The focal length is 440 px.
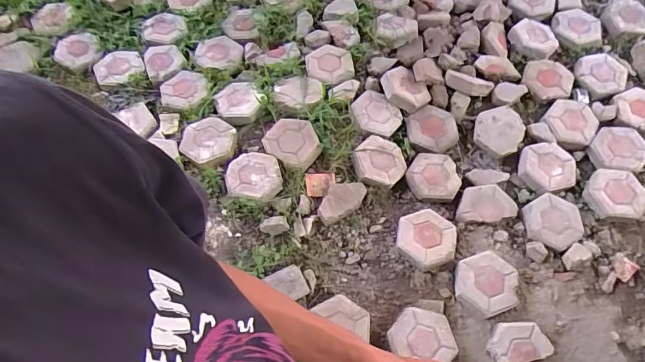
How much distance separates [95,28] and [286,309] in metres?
1.766

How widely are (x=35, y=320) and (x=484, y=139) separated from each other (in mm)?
1737

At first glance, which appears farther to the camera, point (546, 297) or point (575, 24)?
point (575, 24)

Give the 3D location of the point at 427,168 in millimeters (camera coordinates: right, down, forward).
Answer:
(393, -48, 1648)

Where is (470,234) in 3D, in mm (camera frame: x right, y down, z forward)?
(528, 193, 1572)

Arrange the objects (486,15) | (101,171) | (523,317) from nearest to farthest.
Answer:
1. (101,171)
2. (523,317)
3. (486,15)

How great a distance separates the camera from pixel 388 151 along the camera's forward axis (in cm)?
163.8

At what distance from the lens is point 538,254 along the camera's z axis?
1529mm

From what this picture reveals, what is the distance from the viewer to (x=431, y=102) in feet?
5.758

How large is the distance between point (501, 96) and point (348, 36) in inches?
26.68

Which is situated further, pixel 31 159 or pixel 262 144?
pixel 262 144

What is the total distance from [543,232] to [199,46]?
1.494m

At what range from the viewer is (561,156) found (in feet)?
5.503

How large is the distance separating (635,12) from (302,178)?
1.663 metres

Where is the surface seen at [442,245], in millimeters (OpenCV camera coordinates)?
(406, 218, 1496)

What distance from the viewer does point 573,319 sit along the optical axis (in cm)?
146.7

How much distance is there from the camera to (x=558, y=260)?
1.522 m

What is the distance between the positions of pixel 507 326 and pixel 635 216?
0.631 metres

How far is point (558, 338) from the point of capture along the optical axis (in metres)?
1.445

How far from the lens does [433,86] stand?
1774mm

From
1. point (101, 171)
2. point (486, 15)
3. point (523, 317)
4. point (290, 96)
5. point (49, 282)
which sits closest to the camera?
point (49, 282)

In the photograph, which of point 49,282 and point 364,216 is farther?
point 364,216

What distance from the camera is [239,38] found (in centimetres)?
182.9
